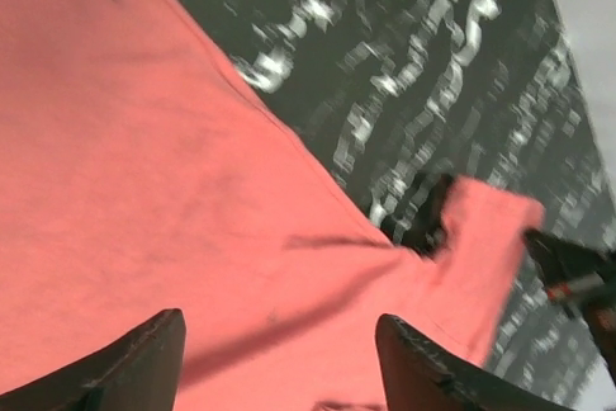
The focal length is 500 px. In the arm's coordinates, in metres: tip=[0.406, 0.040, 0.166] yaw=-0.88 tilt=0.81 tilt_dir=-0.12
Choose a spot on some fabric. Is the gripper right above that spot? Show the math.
Fabric: at (85, 174)
Going straight down, the gripper lands at: (106, 215)
Gap right in the picture ≈ -0.009 m
Gap up in the picture ≈ 0.023 m
Picture right, in the arm's axes = (cos(yaw), sin(yaw)) = (cos(-0.88), sin(-0.88)) = (0.637, -0.771)
Picture up, in the arm's axes = (-sin(yaw), cos(yaw)) = (0.771, 0.637)
Move = gap right × picture right + gap up × picture up = -0.009 × (0.637, -0.771) + 0.023 × (0.771, 0.637) = (0.012, 0.022) m
Goal = tip + move = (0.406, 0.040) + (0.012, 0.022) = (0.418, 0.062) m
Length of the move = √(0.012² + 0.022²) = 0.025 m
Lined up (within 0.02 m)? 0.025 ≥ 0.02, so no
